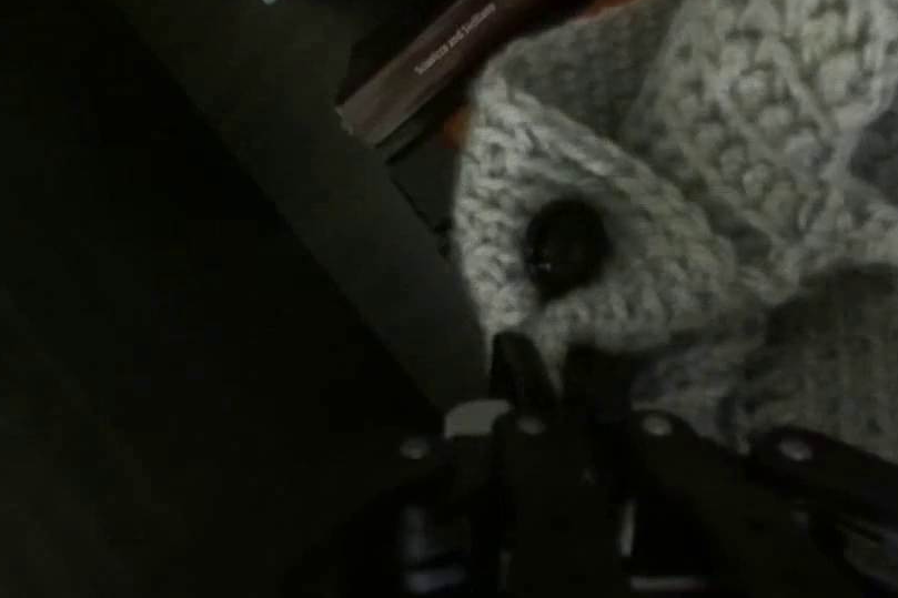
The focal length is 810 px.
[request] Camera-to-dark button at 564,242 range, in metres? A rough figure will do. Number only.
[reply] 0.15
